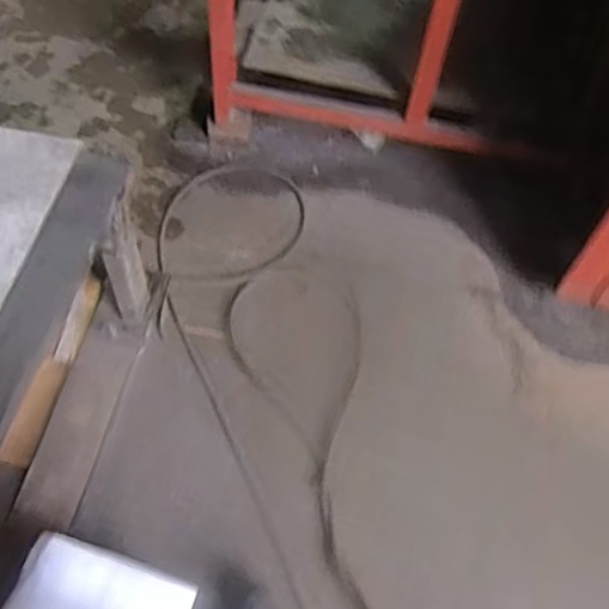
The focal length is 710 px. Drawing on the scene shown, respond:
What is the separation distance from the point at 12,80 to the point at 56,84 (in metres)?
0.139

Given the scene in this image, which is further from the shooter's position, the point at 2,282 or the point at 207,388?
the point at 207,388

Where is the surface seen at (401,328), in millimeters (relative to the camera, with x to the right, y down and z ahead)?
(209, 53, 1548)

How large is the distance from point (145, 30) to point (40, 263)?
47.57 inches

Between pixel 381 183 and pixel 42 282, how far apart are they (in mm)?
1007

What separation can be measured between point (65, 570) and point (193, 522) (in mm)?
409

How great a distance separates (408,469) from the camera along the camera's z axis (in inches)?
54.52

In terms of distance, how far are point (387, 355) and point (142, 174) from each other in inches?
31.08

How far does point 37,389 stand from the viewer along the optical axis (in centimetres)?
148.1

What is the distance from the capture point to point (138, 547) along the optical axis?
131.2cm

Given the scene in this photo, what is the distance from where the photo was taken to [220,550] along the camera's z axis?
1.310m

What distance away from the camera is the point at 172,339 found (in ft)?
5.074

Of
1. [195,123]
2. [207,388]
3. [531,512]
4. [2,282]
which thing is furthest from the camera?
[195,123]

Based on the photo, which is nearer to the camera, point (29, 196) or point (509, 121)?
point (29, 196)

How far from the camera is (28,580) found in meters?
0.957

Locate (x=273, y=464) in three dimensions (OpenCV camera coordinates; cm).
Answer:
(-6.4, 32.4, 142.1)

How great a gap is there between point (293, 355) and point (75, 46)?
120.8 cm

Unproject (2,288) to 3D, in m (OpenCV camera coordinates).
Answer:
(-0.491, -0.025, 1.126)

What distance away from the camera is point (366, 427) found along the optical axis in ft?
4.692

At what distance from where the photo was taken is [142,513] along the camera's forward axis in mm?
1350

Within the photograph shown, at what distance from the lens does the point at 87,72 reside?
2.008 m

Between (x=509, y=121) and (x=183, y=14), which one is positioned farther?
(x=183, y=14)

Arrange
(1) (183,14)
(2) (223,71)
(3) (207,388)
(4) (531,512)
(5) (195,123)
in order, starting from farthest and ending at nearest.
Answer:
(1) (183,14)
(5) (195,123)
(2) (223,71)
(3) (207,388)
(4) (531,512)
